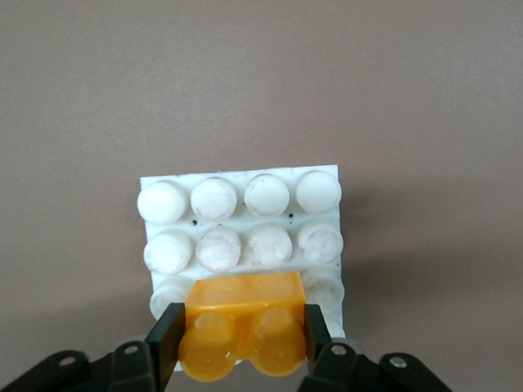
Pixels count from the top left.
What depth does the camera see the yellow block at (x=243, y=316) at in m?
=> Roughly 0.15 metres
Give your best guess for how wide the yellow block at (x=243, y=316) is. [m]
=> Roughly 0.05 metres
